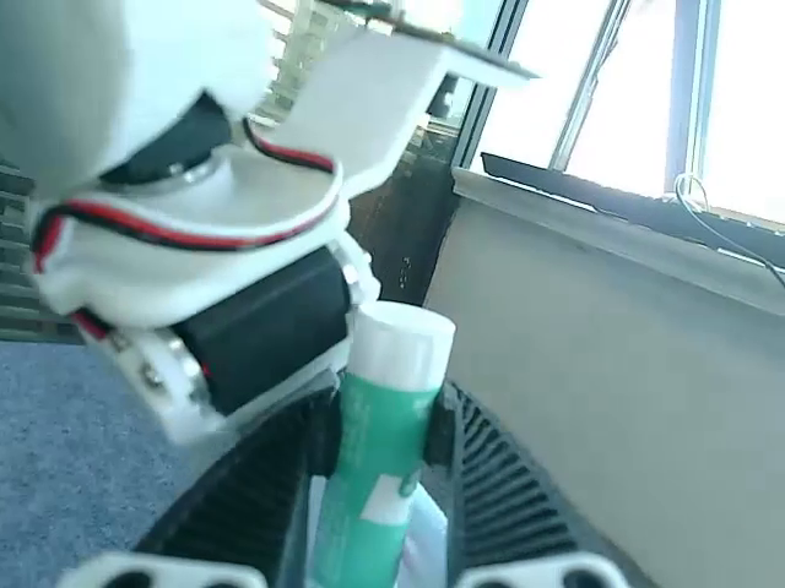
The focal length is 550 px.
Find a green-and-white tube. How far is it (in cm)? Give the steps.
Pixel: (399, 355)
Edge pixels: (341, 441), (421, 459)
Span in pixels = sqrt((421 - 341)**2 + (459 - 441)**2) = 82 px
Actual span ~ 1.8 cm
Distance from the camera = focal length * actual span / span in pixels = 550 * 1.8 / 82 = 12.1 cm
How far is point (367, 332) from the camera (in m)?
0.116
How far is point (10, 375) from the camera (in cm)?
42.4
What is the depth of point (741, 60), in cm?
76.1
